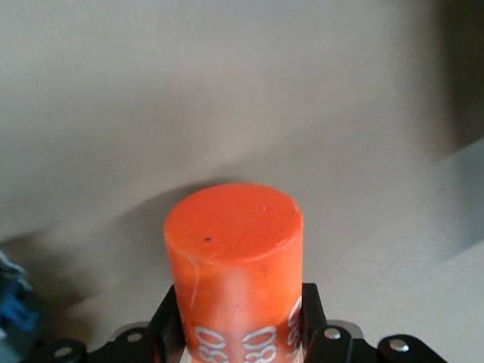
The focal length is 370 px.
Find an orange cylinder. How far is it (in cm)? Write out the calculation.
Location: (233, 235)
Edge pixels: (174, 285), (301, 285)
Span in pixels = 301 - 174 = 127 px
Physical span ≈ 4.3 cm
Depth = focal length * physical span / span in pixels = 370 * 4.3 / 127 = 12.5 cm
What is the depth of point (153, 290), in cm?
17.4
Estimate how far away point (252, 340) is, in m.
0.120
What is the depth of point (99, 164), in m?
0.147
